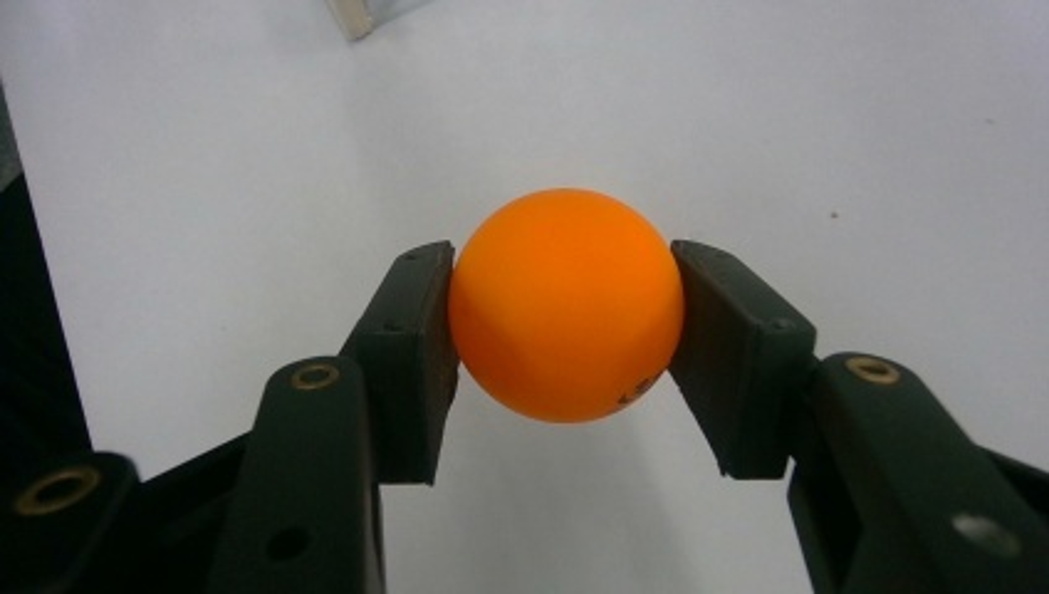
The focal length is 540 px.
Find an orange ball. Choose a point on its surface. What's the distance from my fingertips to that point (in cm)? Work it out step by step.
Where the fingertips would meet: at (566, 328), depth ≈ 11.2 cm
Orange ball: at (565, 300), depth ≈ 8.7 cm
Ahead = object depth − fingertip depth = 8.7 − 11.2 = -2.5 cm
Right of the fingertips ≈ -0.2 cm
Down from the fingertips ≈ -0.6 cm
Total distance = √(ahead² + right² + down²) = √((-2.5)² + (-0.2)² + (-0.6)²) = 2.6 cm
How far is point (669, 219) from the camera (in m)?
0.19
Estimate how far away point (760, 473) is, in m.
0.08
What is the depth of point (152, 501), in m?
0.06
